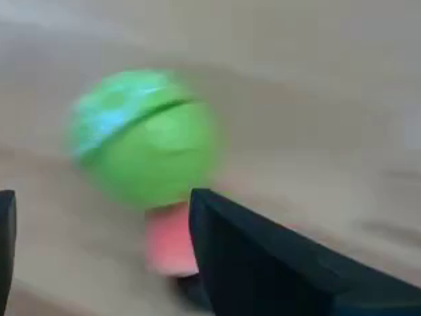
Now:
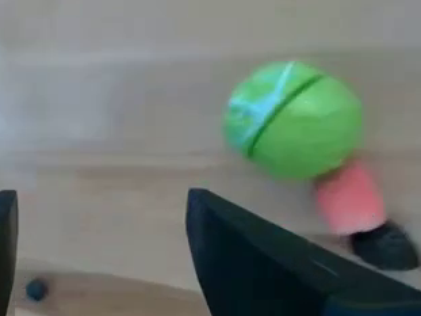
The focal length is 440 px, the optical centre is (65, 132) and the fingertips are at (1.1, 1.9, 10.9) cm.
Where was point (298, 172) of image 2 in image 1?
[136, 201]
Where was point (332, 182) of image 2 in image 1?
[167, 218]
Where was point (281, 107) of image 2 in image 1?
[131, 126]
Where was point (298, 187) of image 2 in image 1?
[134, 216]
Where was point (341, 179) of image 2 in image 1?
[179, 217]
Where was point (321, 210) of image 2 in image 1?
[150, 245]
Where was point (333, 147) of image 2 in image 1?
[178, 183]
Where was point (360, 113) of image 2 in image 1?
[215, 153]
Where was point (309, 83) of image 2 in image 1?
[169, 106]
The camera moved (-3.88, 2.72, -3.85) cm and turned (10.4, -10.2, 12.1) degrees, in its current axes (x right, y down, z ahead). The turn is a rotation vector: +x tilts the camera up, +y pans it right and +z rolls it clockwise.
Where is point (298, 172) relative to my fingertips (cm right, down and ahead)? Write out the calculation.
Same point in image 1: (136, 201)
Lens distortion: small
Without the rotation = (136, 201) rotated by (-10.4, 10.2, -12.1) degrees = (248, 264)
Shift in y = 264 - 172 = 92 px
Pixels from centre = 264 - 132 = 132 px
Depth = (focal length * move down - pixels from centre * move ahead) / shift = (440 * 2.72 - 132 * (-3.85)) / 92 = (1196.8 - (-508.2)) / 92 = 1705 / 92 = 18.5 cm
Right of the camera = (x - centre x) * depth / focal length = (298 - 65) * 18.5 / 440 = 9.8 cm
Down from the camera = (y - centre y) * depth / focal length = (172 - 132) * 18.5 / 440 = 1.7 cm
From the fingertips = (right, down, depth) - fingertips = (9.8, 1.7, 18.5) - (1.1, 1.9, 10.9) = (8.7, -0.2, 7.6) cm
Between the fingers? no
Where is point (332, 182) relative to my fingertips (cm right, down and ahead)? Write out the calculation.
Same point in image 1: (167, 218)
Lens distortion: small
Without the rotation = (167, 218) rotated by (-10.4, 10.2, -12.1) degrees = (289, 278)
Shift in y = 278 - 182 = 96 px
Pixels from centre = 278 - 132 = 146 px
Depth = (focal length * move down - pixels from centre * move ahead) / shift = (440 * 2.72 - 146 * (-3.85)) / 96 = (1196.8 - (-562.1)) / 96 = 1758.9 / 96 = 18.3 cm
Right of the camera = (x - centre x) * depth / focal length = (332 - 65) * 18.3 / 440 = 11.1 cm
Down from the camera = (y - centre y) * depth / focal length = (182 - 132) * 18.3 / 440 = 2.1 cm
From the fingertips = (right, down, depth) - fingertips = (11.1, 2.1, 18.3) - (1.1, 1.9, 10.9) = (10.0, 0.2, 7.4) cm
Between the fingers? no
